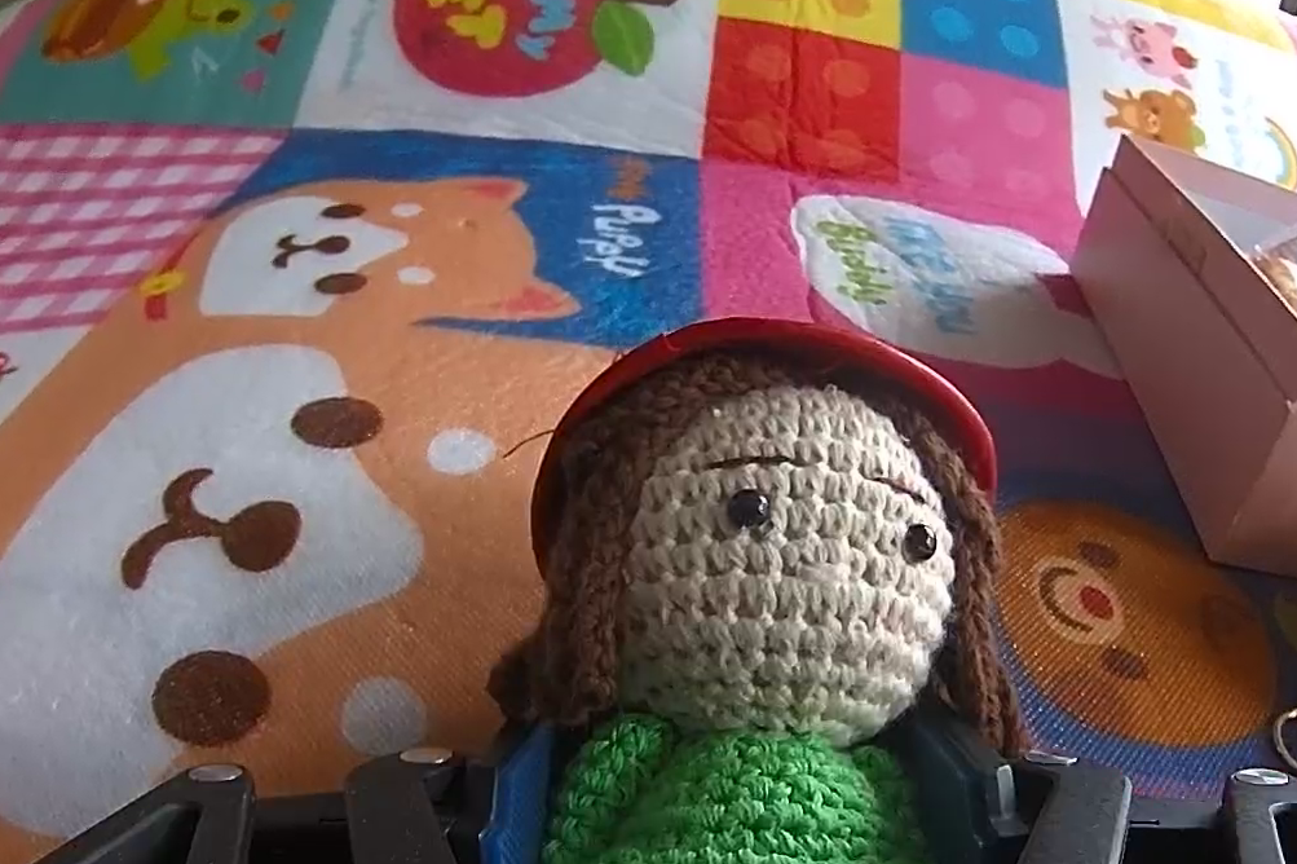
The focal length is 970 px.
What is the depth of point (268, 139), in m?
0.402
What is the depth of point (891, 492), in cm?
12.8
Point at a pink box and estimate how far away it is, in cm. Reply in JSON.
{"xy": [1286, 437], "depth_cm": 21.7}
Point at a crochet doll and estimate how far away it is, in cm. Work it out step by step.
Pixel: (768, 547)
Endpoints: (520, 644), (997, 658)
Span in pixels = √((997 - 520)² + (658 - 644)²) = 477 px
Physical span ≈ 6.5 cm
Depth = focal length × physical span / span in pixels = 970 × 6.5 / 477 = 13.2 cm
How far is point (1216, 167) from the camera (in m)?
0.364
